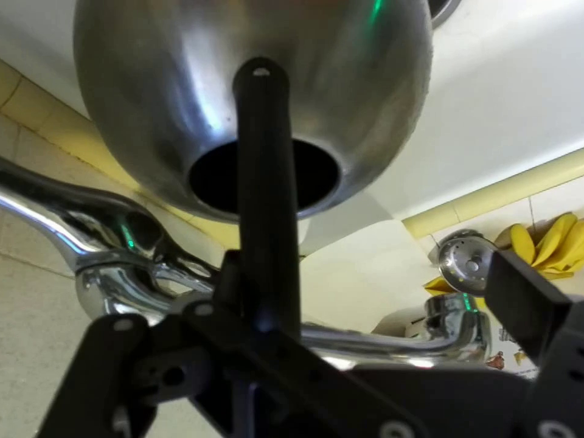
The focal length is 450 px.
**Give me the depth of the point at (198, 250). I need it in centimetres. Roughly is fine. Format: JSON**
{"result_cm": 41}

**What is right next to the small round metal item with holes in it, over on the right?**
A bunch of yellow bananas

**What depth would a depth sensor at the camera report for the point at (162, 386) in centimetres? Roughly is fine. Format: JSON**
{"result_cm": 11}

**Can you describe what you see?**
I see a steel kettle with a black handle close to my gripper, a chrome faucet by a white sink, and bananas beside a perforated metal item in the background.

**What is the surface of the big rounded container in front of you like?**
It is smooth, shiny metal with blurred reflections on it.

**Looking at this photo, what's the depth of the point at (130, 216) in centimetres? Roughly is fine. Format: JSON**
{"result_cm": 18}

